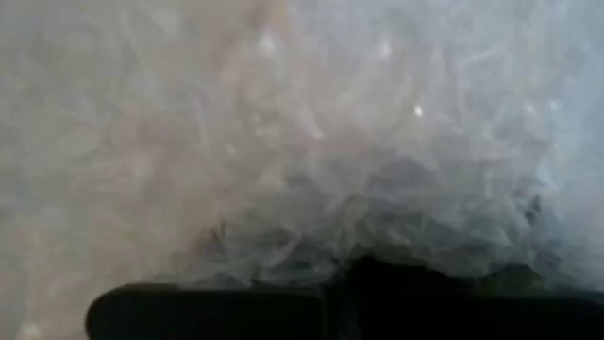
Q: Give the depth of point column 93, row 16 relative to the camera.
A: 12.5cm
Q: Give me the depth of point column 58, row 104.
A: 12.9cm
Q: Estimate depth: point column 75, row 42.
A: 12.6cm
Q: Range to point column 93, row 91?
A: 12.9cm
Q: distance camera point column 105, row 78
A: 12.8cm
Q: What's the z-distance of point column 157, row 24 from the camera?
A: 12.5cm
